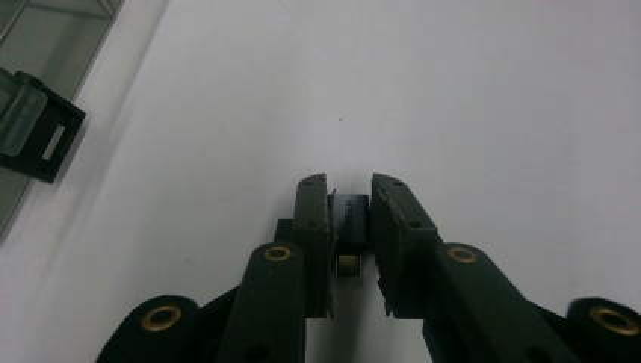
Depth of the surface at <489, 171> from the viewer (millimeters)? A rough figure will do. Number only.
122
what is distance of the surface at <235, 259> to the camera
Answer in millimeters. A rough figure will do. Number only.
110
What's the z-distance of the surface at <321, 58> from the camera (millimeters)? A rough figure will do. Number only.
134
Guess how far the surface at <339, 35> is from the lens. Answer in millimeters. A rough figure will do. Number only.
137
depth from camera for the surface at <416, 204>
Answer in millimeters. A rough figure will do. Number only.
79
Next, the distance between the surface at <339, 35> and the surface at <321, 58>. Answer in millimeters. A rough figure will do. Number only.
14
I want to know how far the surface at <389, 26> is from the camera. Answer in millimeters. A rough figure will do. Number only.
140
